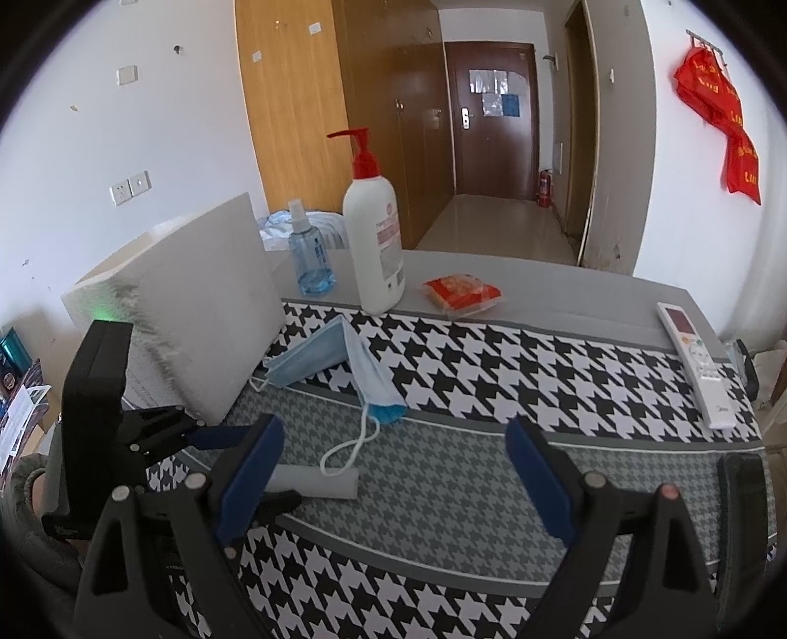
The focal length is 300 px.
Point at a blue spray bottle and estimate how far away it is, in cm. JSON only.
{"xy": [307, 245], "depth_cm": 34.6}
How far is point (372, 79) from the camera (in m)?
1.154
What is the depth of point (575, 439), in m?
0.187
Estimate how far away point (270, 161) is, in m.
1.303
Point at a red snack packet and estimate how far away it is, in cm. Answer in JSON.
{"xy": [460, 296], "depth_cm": 30.7}
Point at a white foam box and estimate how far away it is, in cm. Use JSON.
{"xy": [195, 289], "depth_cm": 19.9}
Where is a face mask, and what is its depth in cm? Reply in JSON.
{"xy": [334, 344], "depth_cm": 26.6}
